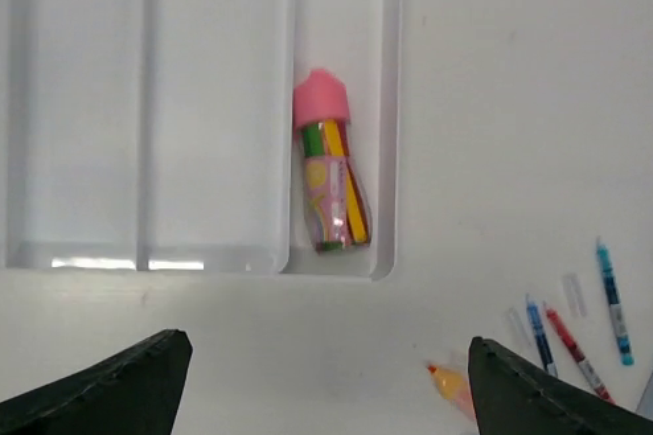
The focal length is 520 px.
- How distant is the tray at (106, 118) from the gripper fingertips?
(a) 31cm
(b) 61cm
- a
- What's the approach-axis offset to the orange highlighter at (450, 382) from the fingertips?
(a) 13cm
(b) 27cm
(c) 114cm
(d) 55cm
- a
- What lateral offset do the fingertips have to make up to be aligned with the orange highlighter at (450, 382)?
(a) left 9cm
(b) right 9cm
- b
